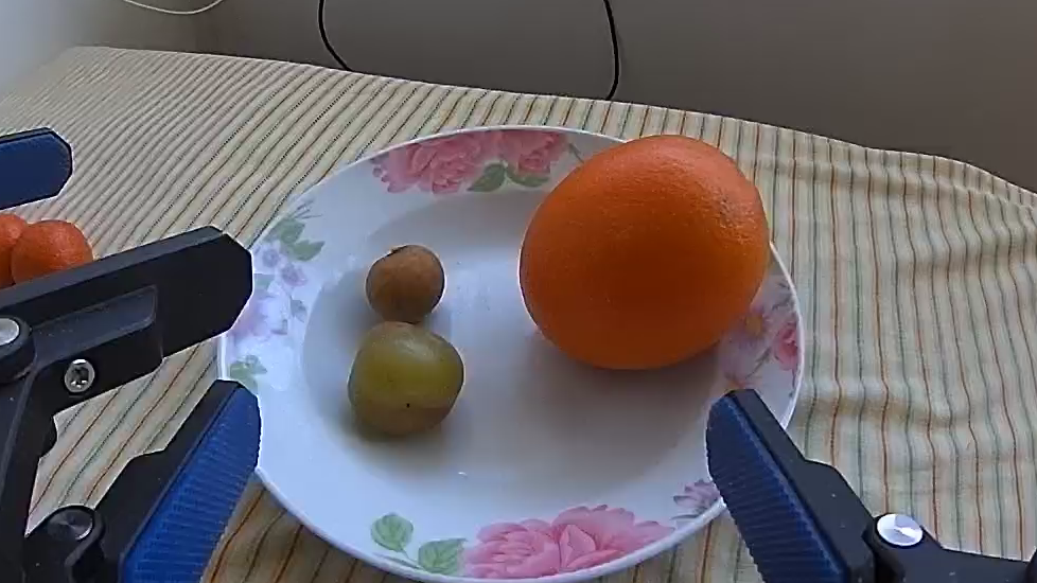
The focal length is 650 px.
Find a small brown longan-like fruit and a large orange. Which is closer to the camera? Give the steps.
Small brown longan-like fruit: at (406, 283), depth ≈ 20.9 cm
Large orange: at (644, 249), depth ≈ 15.9 cm
Depths: 15.9 < 20.9
Closer: large orange
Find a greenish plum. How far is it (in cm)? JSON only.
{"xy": [406, 380], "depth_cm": 17.2}
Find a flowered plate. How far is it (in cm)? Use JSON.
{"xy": [547, 547], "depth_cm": 13.6}
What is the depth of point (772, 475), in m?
0.085
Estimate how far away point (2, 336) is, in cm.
6.8
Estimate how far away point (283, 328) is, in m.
0.195
